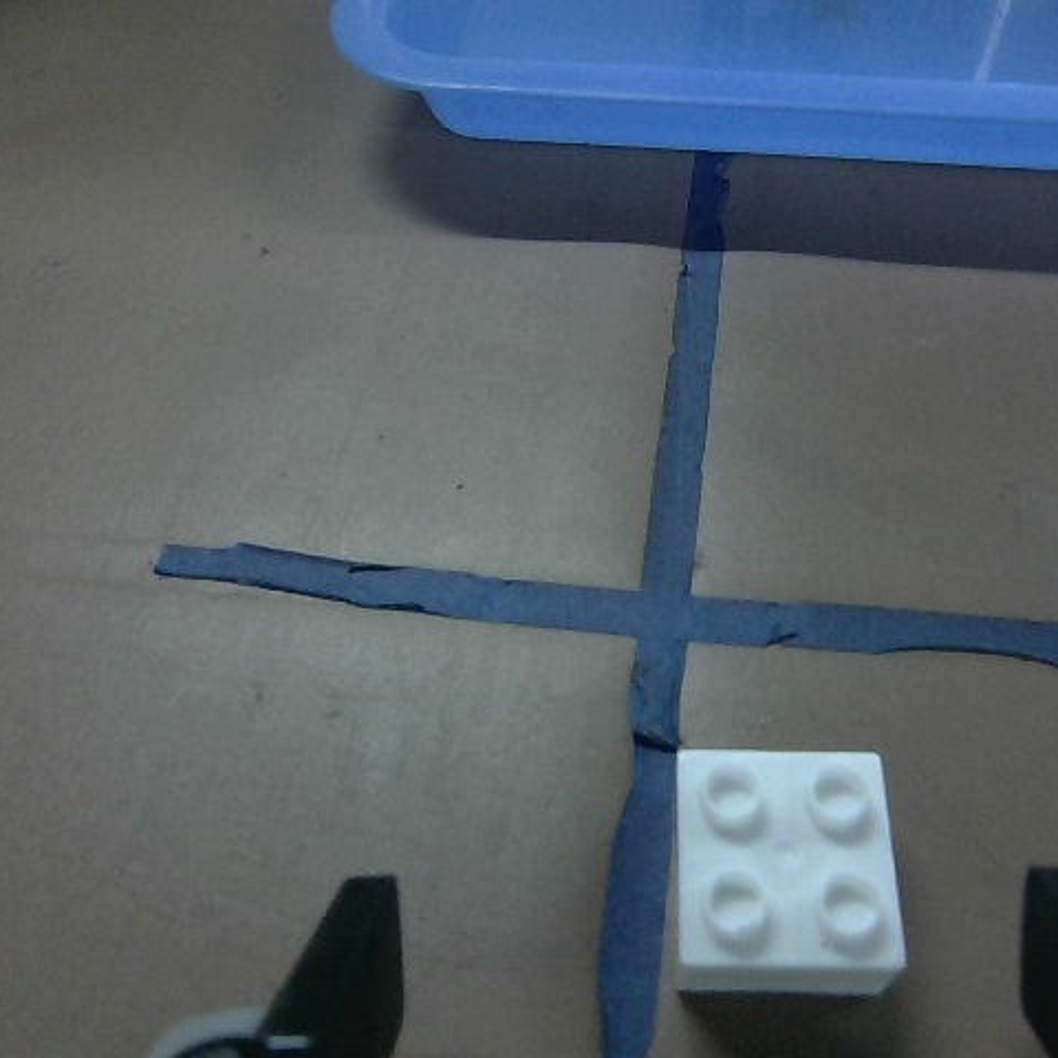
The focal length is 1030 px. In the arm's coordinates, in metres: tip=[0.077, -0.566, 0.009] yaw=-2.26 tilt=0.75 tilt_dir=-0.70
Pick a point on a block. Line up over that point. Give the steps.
Block: at (790, 898)
Where the gripper would land: (705, 898)
Error right in the picture ≈ 0.011 m
Error up in the picture ≈ -0.004 m
Picture right, in the arm's axes = (cos(yaw), sin(yaw)) = (cos(-2.26), sin(-2.26)) = (-0.636, -0.772)
Picture up, in the arm's axes = (-sin(yaw), cos(yaw)) = (0.772, -0.636)
Move = error right × picture right + error up × picture up = 0.011 × (-0.636, -0.772) + (-0.004) × (0.772, -0.636) = (-0.010, -0.006) m
New position = tip + move = (0.077, -0.566) + (-0.010, -0.006) = (0.067, -0.572) m
Distance to move = √((-0.010)² + (-0.006)²) = 0.012 m
Lined up already (within 0.02 m)? 0.012 < 0.02, so yes
